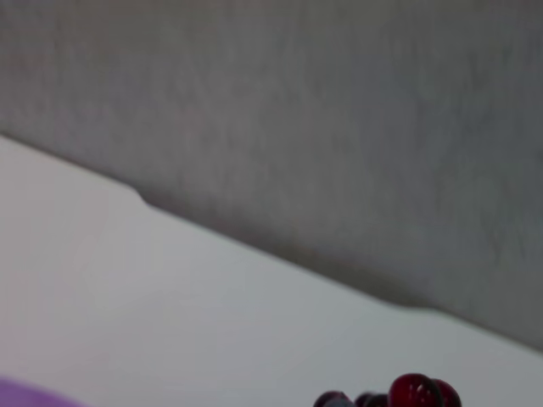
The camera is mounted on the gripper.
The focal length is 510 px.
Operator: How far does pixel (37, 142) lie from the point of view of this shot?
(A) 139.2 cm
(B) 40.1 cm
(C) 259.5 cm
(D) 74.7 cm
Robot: D
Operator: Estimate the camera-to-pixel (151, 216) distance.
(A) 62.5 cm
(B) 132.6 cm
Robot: A
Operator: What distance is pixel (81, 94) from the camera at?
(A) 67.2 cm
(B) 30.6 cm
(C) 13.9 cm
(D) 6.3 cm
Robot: A
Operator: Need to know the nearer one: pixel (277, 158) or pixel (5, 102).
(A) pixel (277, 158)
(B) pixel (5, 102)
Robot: A
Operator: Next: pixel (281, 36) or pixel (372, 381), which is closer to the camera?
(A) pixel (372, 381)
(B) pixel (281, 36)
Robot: A
